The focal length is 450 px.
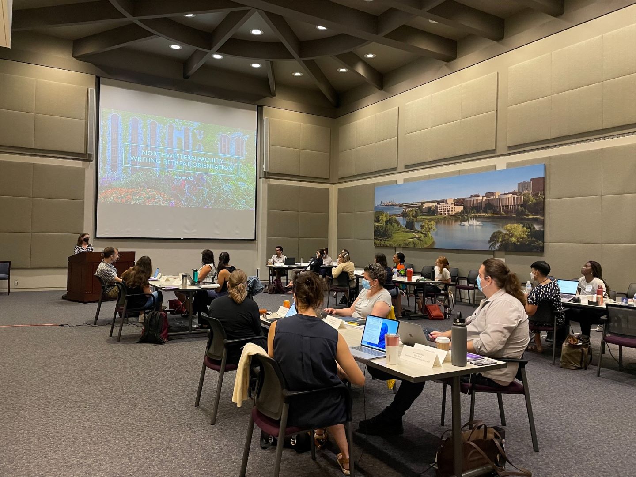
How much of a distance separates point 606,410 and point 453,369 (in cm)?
233

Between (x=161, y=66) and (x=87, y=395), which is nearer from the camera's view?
(x=87, y=395)

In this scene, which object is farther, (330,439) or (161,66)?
(161,66)

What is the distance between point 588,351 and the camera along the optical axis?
5.23 metres

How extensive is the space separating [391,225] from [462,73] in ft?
13.8

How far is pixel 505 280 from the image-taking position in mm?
3203

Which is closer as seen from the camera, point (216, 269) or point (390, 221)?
point (216, 269)

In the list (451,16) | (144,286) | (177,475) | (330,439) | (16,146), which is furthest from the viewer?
(16,146)

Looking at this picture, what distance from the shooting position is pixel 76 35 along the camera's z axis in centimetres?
1081

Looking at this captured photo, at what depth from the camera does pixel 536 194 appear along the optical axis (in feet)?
29.4

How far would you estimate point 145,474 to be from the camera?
104 inches

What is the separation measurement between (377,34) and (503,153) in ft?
12.2

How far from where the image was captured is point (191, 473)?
2.67m

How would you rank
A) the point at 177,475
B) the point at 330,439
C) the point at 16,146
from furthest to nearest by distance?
the point at 16,146 > the point at 330,439 > the point at 177,475

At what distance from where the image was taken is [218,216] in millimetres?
13055

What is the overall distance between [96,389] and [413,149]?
31.6 feet

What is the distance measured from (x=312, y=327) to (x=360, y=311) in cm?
176

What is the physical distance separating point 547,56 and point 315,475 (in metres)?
8.94

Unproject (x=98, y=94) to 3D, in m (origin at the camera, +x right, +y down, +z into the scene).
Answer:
(-5.56, -3.66, 11.43)

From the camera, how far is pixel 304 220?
47.4ft

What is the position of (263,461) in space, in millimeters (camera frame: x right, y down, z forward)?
(-339, 1402, 2828)

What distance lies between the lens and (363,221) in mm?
13516

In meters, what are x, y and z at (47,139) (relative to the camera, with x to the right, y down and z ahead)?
(-6.46, -2.38, 10.79)
